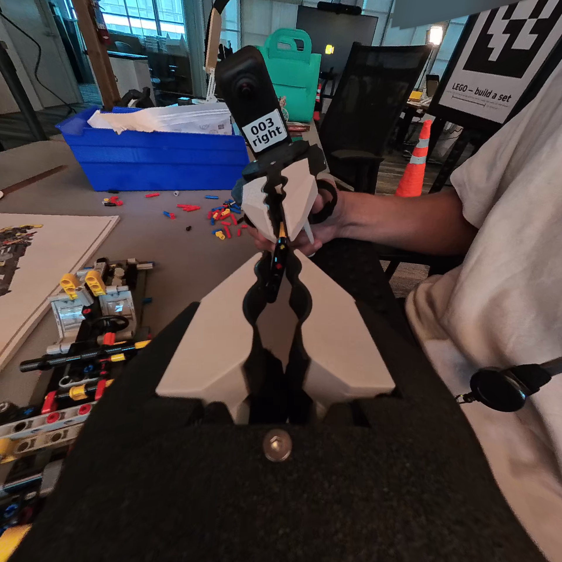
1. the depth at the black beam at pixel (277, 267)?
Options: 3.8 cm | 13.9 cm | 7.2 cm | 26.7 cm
13.9 cm
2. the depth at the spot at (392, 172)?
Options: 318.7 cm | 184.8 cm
318.7 cm
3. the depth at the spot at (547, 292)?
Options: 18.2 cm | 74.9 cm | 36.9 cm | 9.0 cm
18.2 cm
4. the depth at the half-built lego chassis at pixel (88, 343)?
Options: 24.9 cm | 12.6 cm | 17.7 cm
17.7 cm
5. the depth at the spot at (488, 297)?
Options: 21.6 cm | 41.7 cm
21.6 cm
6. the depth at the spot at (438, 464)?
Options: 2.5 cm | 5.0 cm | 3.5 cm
5.0 cm
